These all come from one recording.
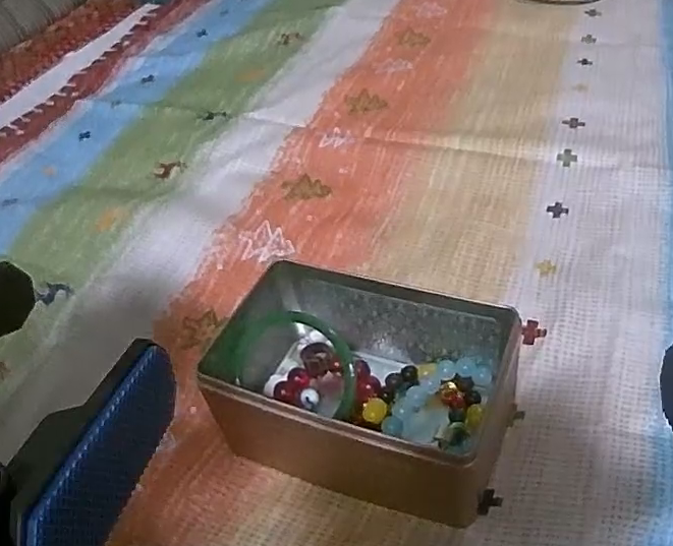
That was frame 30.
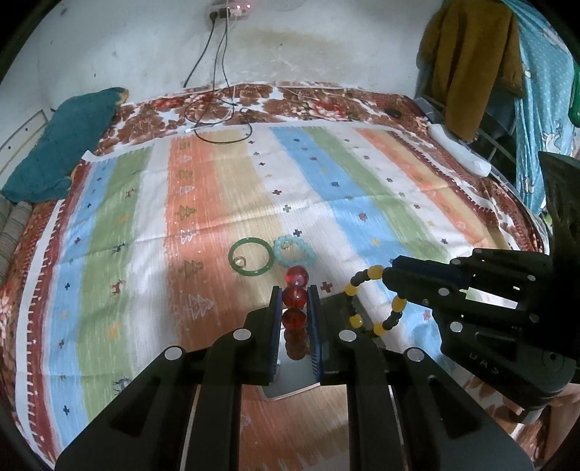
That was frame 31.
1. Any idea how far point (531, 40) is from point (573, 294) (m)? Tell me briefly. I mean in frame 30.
The straight-line distance between point (531, 40) and point (573, 294) is 0.349m.
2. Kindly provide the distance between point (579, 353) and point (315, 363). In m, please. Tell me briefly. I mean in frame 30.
distance from point (579, 353) to point (315, 363) is roughly 0.154m
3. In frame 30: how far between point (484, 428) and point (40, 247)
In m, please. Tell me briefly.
The distance separating point (484, 428) and point (40, 247) is roughly 0.382m.
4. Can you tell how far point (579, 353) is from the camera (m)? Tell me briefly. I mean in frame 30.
The camera is separated from point (579, 353) by 0.343m.
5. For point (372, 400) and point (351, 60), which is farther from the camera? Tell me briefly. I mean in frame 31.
As for point (372, 400) and point (351, 60), the farther away is point (351, 60).
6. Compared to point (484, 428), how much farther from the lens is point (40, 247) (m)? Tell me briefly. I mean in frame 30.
The difference in camera distance, point (40, 247) minus point (484, 428), is 0.215m.
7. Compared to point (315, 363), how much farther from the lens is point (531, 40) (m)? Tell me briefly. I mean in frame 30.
Measured from the camera, point (531, 40) sits behind point (315, 363) by 0.239m.
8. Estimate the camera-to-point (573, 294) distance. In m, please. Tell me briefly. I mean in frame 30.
The range from the camera to point (573, 294) is 0.375m.
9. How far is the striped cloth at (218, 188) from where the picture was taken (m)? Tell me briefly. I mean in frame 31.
Looking through the camera, the striped cloth at (218, 188) is about 0.441m away.
